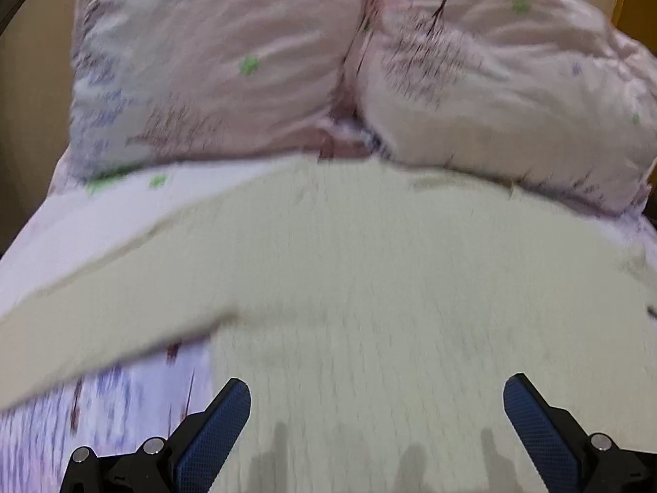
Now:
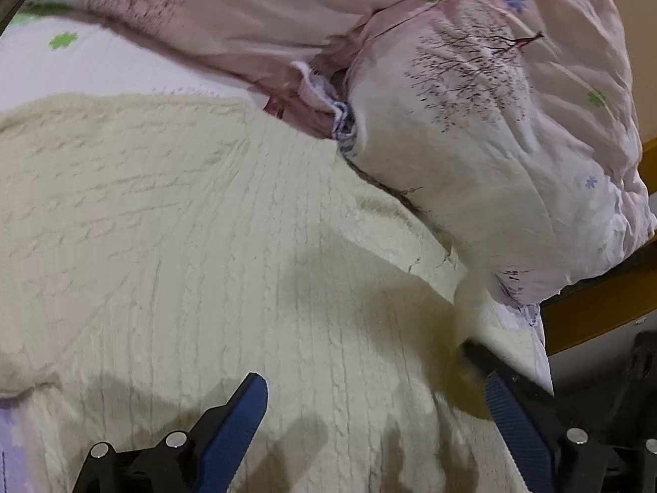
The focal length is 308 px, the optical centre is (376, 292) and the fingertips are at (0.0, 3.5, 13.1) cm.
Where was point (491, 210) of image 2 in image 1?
[515, 139]
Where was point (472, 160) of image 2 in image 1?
[472, 112]
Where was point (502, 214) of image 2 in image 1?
[526, 137]
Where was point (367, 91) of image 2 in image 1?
[374, 112]
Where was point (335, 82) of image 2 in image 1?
[356, 118]
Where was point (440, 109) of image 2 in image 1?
[424, 95]
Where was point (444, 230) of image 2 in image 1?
[497, 175]
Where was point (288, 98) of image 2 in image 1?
[332, 145]
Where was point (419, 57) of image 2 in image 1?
[387, 72]
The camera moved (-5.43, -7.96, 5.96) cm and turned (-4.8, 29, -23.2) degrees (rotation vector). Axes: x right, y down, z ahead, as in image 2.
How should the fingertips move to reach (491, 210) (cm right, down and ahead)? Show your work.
In image 1: (515, 139)
Lens distortion: too large to triangulate
Estimated depth ≈ 29.8 cm
Right of the camera ≈ 12.0 cm
Down from the camera ≈ -8.6 cm
From the fingertips = (right, down, depth) − fingertips = (12.0, -8.6, 29.8) − (0.0, 3.5, 13.1) = (12.0, -12.1, 16.7) cm
Between the fingers? no
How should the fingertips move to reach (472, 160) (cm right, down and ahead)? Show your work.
In image 1: (472, 112)
Lens distortion: too large to triangulate
Estimated depth ≈ 25.3 cm
Right of the camera ≈ 8.7 cm
Down from the camera ≈ -12.1 cm
From the fingertips = (right, down, depth) − fingertips = (8.7, -12.1, 25.3) − (0.0, 3.5, 13.1) = (8.7, -15.6, 12.2) cm
Between the fingers? no
